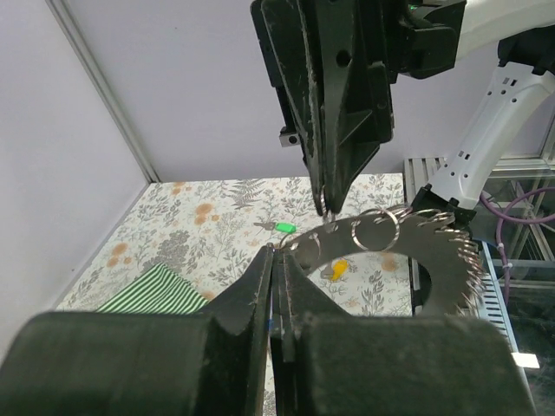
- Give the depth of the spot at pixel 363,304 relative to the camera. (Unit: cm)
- It's about 56.2 centimetres away.
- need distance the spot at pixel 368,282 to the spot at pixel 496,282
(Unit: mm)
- The distance is about 203 millimetres.
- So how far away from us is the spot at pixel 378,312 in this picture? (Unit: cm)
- About 54.8 centimetres.
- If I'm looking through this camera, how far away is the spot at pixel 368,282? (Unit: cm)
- 59.4 centimetres, roughly.
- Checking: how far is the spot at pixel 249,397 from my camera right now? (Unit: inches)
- The camera is 2.5 inches from the spot at pixel 249,397.
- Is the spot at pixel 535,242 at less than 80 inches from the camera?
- Yes
